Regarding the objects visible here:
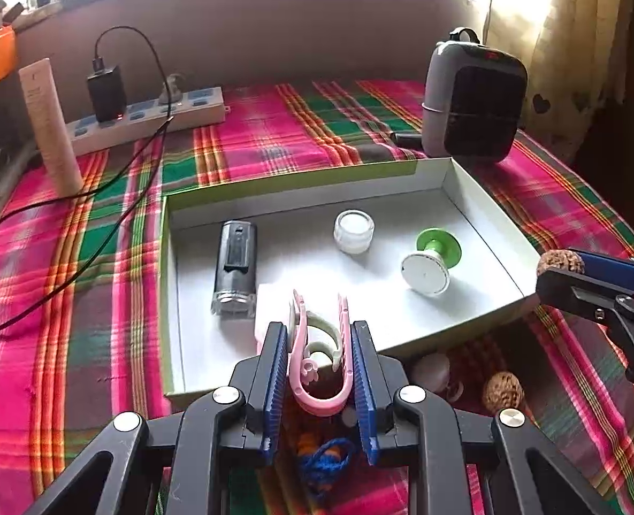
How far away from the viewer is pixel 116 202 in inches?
10.37

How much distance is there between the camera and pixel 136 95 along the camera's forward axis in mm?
437

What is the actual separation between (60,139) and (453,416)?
357 mm

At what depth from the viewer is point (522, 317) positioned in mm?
200

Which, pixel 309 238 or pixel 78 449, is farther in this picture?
pixel 309 238

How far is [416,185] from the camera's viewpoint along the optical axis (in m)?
0.279

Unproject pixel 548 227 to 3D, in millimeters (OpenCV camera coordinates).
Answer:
(232, -29, 270)

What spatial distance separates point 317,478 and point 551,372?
165 mm

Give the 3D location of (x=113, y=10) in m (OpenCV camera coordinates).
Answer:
(-0.316, -0.378, 0.326)

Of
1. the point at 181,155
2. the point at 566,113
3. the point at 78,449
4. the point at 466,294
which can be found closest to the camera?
the point at 78,449

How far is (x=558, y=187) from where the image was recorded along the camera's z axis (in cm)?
32.6

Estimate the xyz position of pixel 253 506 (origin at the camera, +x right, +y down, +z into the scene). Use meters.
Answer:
(-0.030, 0.120, 0.123)

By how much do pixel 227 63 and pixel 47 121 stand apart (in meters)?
0.333

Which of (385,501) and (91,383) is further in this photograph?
(91,383)

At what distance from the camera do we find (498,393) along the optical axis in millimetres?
144

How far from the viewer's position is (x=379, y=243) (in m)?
0.240

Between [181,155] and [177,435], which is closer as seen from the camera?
[177,435]

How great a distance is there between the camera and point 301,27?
45.7cm

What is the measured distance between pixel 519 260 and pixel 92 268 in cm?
32.3

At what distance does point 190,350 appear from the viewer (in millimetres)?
175

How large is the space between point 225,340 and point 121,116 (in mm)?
341

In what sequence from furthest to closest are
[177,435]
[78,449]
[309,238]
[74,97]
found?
[74,97], [309,238], [78,449], [177,435]

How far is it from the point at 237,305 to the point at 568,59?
0.852m
